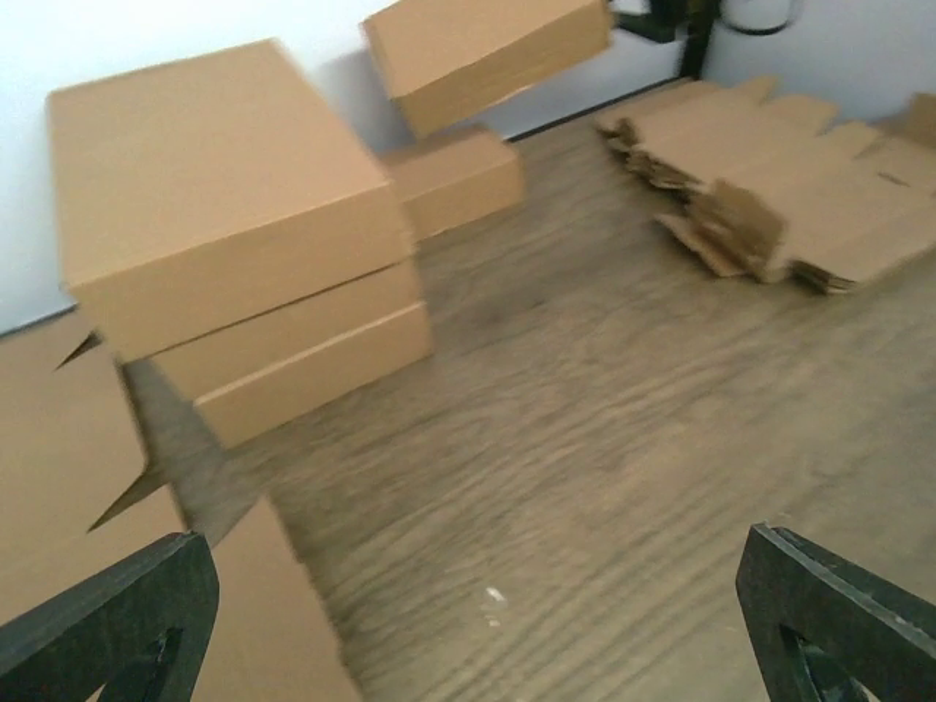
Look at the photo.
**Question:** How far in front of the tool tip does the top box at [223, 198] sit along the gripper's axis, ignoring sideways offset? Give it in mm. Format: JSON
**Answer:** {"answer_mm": 269}

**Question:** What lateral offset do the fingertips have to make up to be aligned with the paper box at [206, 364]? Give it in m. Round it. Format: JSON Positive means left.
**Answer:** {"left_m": 0.18}

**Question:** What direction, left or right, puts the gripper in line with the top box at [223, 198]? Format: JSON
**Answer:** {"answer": "left"}

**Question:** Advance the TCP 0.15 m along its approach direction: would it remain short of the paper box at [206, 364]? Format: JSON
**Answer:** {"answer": true}

